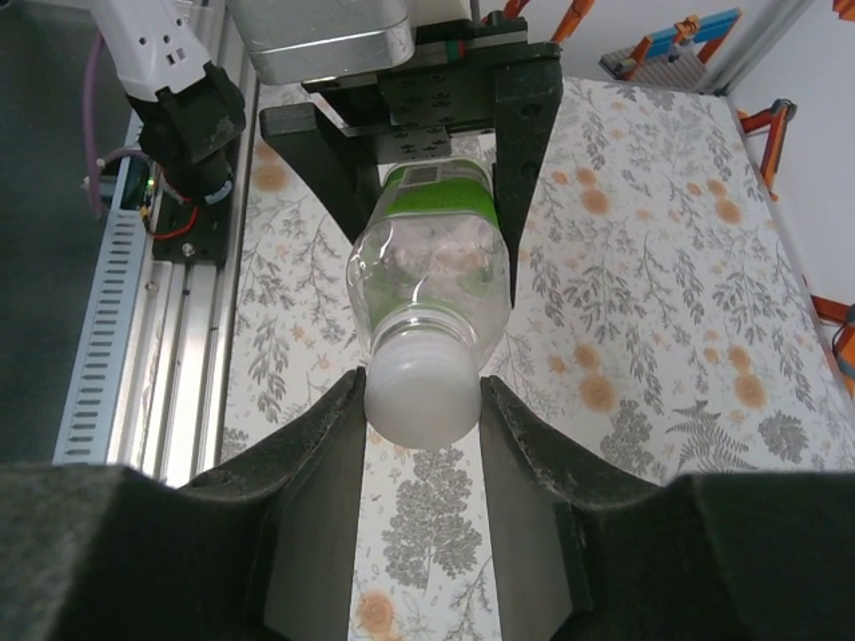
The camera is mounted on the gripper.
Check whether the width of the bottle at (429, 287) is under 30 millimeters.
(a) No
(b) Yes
a
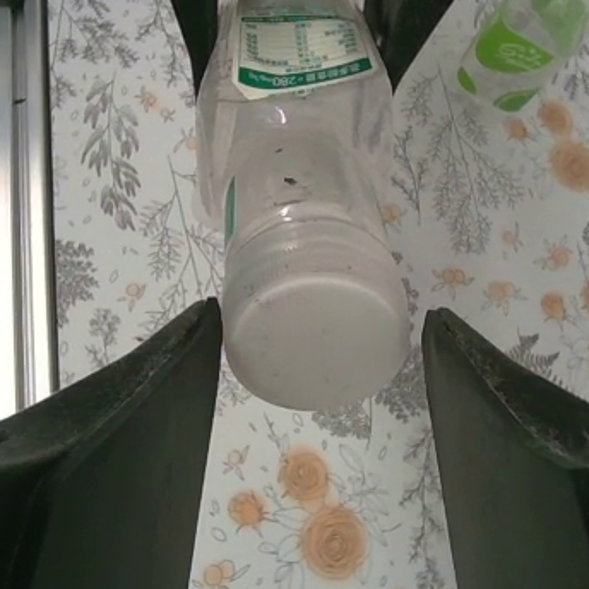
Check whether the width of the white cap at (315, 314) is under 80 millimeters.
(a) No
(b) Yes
b
